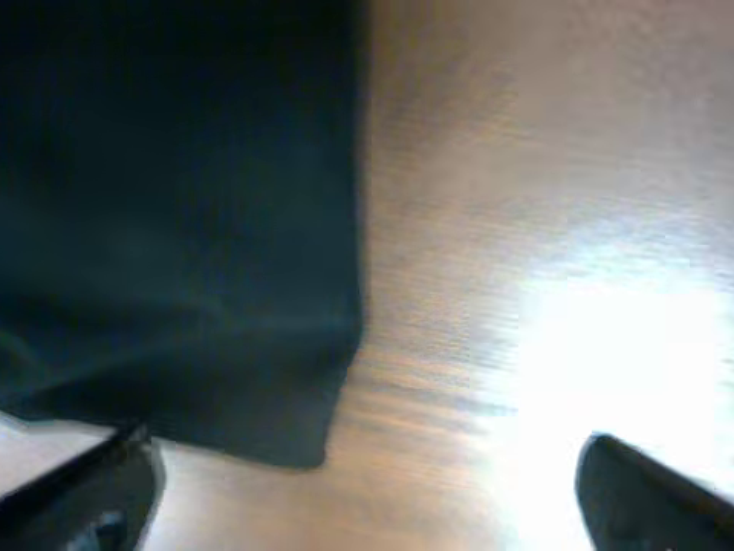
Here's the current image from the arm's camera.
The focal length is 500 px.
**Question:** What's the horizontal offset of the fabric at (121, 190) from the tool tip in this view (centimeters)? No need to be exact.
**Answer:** 7 cm to the left, more or less.

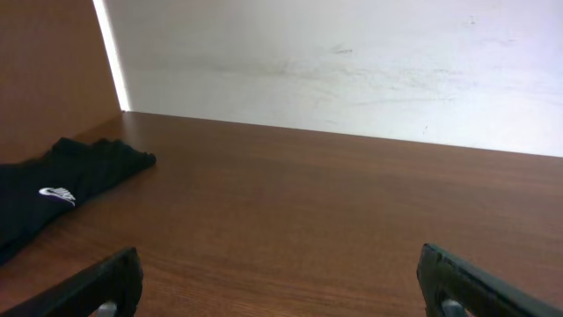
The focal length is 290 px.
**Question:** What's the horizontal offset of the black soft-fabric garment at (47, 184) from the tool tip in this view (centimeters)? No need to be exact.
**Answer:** 31 cm to the left, more or less.

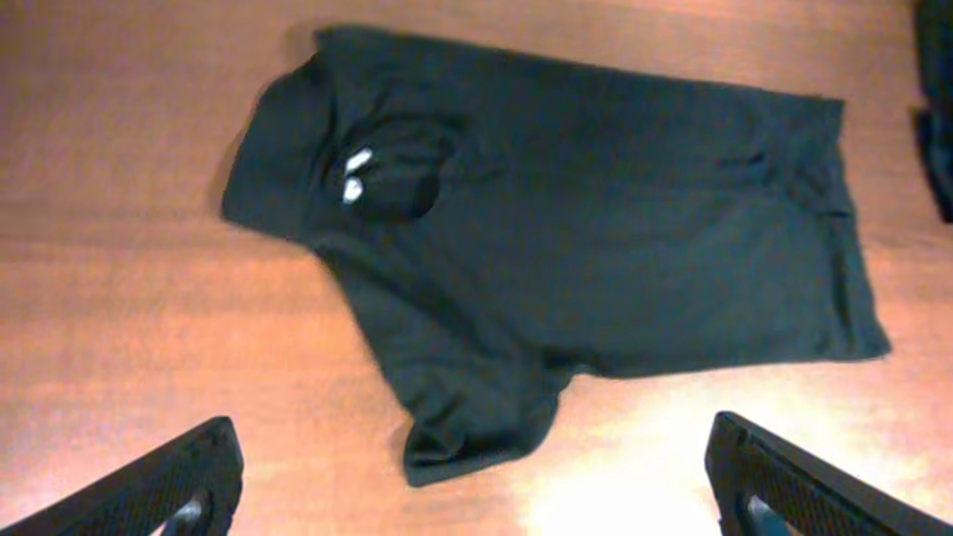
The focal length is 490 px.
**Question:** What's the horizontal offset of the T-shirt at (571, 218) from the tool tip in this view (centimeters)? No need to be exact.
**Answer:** 9 cm to the right, more or less.

